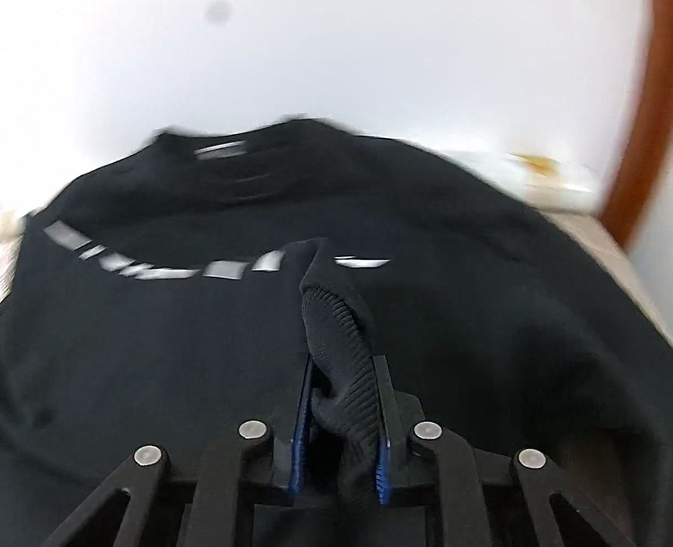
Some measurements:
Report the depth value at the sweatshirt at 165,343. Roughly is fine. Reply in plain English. That's 178 mm.
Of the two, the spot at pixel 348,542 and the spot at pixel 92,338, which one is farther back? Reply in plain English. The farther one is the spot at pixel 92,338.
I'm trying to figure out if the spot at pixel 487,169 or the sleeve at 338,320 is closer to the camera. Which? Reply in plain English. Closer: the sleeve at 338,320
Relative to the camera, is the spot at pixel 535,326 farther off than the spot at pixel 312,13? No.
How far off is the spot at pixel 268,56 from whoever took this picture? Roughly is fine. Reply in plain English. It's 295 mm away.
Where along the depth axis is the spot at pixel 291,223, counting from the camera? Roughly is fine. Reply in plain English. 302 mm, roughly.
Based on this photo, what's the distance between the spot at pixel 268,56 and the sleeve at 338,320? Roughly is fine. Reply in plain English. About 306 mm, straight-line.
